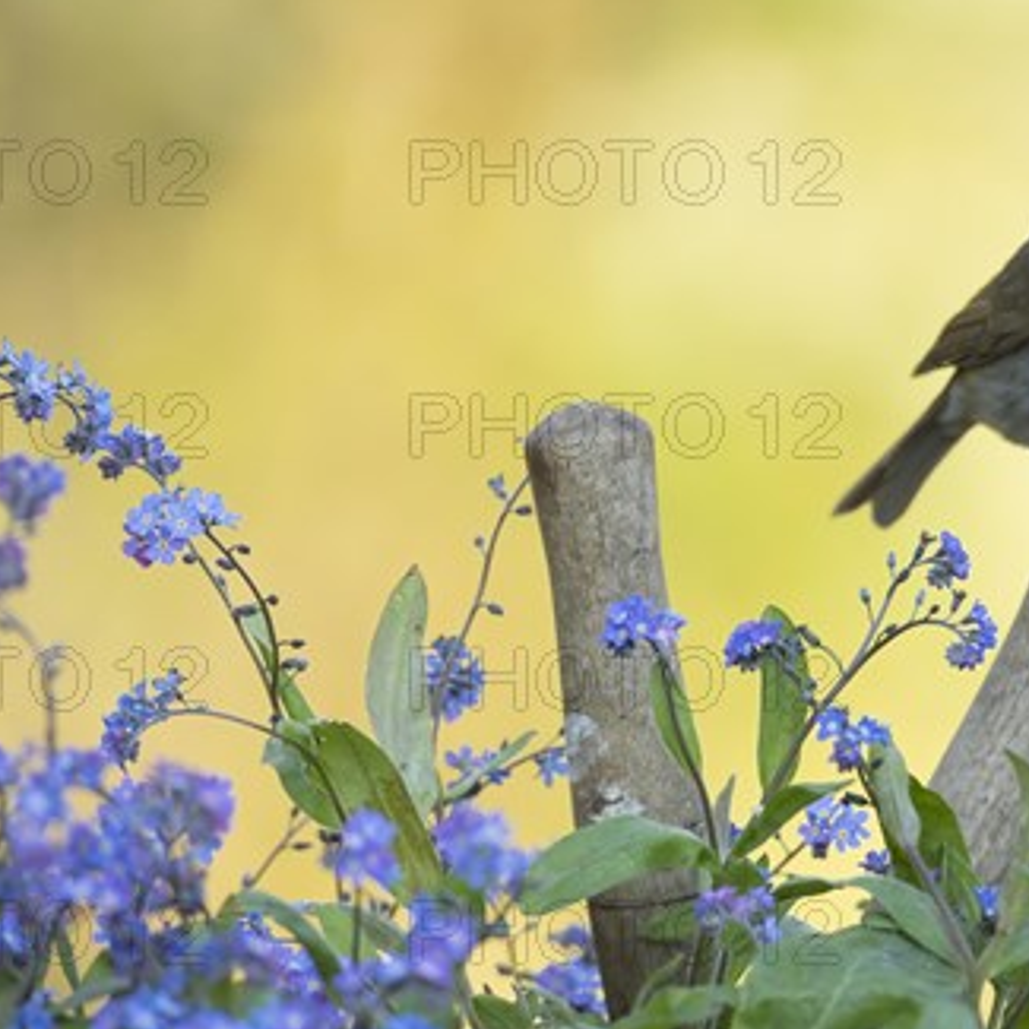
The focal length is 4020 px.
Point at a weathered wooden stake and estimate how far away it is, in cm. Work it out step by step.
Position in the image: (599, 682)
Edge pixels: (580, 403), (631, 1005)
Size in pixels = sqrt((631 - 580)^2 + (1005 - 403)^2) = 604 px
Physical size: about 14.9 cm
Depth = focal length * physical size / size in pixels = 4020 * 14.9 / 604 = 99.2 cm
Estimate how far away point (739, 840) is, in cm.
93.1
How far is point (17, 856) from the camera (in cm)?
81.4
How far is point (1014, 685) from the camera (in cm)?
97.6
